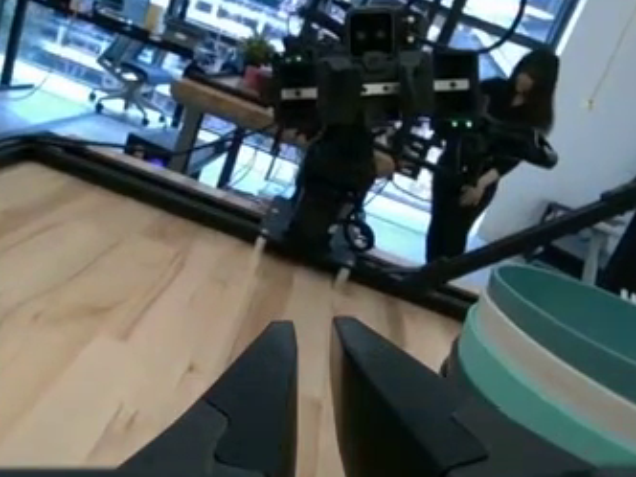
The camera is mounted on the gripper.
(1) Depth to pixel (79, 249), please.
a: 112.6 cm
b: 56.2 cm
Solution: b
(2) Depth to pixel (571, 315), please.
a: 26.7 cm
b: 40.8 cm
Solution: b
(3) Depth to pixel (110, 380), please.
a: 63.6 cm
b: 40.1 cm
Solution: b
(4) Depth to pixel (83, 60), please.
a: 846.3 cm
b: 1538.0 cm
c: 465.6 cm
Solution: c
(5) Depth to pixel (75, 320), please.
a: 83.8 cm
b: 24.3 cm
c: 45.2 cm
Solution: c
